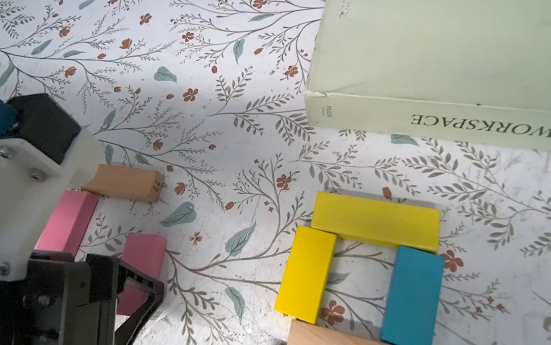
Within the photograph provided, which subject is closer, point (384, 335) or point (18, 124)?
point (18, 124)

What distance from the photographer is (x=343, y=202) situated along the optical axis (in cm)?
23.1

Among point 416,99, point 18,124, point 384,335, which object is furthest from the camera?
point 416,99

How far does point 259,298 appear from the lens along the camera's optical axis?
0.742 feet

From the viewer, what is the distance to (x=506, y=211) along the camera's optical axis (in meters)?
0.215

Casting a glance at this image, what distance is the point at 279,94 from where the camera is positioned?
1.012 ft

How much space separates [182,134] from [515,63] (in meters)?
0.284

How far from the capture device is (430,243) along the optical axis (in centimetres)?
20.4

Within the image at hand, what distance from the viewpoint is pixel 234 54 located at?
1.131 feet

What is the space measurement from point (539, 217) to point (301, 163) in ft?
0.593

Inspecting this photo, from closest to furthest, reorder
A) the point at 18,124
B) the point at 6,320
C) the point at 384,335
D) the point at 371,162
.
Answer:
the point at 6,320 → the point at 18,124 → the point at 384,335 → the point at 371,162

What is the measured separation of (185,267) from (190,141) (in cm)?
11.6

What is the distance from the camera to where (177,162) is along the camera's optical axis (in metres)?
0.299

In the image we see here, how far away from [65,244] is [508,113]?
0.363 m

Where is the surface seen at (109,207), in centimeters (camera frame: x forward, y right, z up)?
(29.2, -15.6, -3.2)

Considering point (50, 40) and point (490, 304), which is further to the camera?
point (50, 40)

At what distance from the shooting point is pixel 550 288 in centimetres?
18.9

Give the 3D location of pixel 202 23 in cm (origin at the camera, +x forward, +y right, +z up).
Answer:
(37.8, -8.5, 16.1)

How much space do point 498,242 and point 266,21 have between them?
30.3 centimetres

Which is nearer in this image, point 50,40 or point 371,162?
point 371,162

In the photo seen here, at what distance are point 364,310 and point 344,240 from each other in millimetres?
49

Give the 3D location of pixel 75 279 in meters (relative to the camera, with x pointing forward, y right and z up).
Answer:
(0.150, -0.098, -0.050)

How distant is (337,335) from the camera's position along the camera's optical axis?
191 millimetres
